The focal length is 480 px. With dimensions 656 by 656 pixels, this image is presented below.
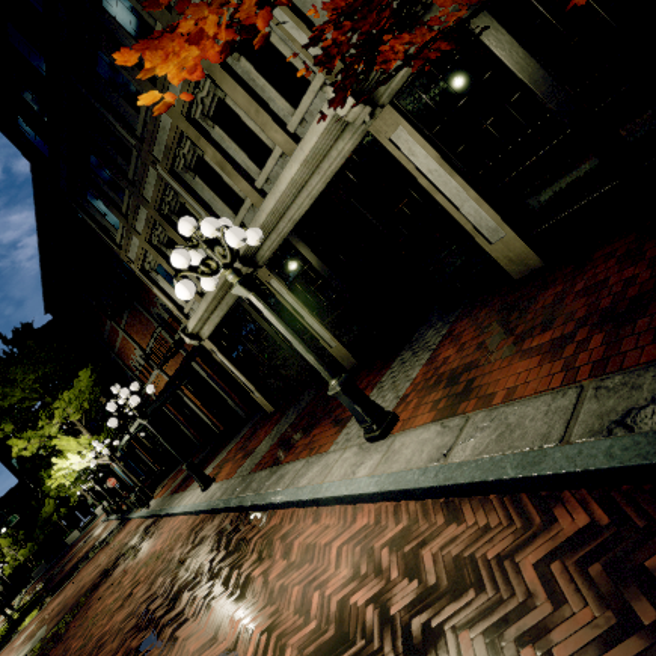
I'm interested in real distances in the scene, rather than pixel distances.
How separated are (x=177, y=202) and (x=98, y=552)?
19305 mm

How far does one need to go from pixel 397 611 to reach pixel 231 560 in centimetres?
439

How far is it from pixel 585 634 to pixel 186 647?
522cm

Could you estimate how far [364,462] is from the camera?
5.95m

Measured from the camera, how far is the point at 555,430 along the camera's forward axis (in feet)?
11.9

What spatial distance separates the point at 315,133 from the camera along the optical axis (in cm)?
710

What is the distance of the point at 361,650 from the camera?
3.64 m

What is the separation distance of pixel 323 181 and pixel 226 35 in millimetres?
4857

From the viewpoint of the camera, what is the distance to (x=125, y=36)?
8525 millimetres

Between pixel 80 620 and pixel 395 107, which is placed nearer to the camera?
pixel 395 107

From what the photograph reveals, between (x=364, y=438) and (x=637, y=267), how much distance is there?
11.5ft

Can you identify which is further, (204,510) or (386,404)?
(204,510)

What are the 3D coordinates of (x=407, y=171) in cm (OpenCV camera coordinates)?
(115, -230, 696)

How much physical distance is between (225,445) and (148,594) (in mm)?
7886

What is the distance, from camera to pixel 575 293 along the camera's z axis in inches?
205

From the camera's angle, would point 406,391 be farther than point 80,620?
No

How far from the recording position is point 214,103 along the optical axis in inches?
328

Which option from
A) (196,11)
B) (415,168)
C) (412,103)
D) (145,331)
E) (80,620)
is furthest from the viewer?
(145,331)

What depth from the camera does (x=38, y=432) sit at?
22.0m

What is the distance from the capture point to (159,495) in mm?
21234

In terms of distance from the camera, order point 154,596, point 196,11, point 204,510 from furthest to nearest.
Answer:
point 204,510, point 154,596, point 196,11

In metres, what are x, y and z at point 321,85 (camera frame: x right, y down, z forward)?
(-0.10, -3.59, 6.86)

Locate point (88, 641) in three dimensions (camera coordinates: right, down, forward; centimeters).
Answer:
(-502, 648, 1029)
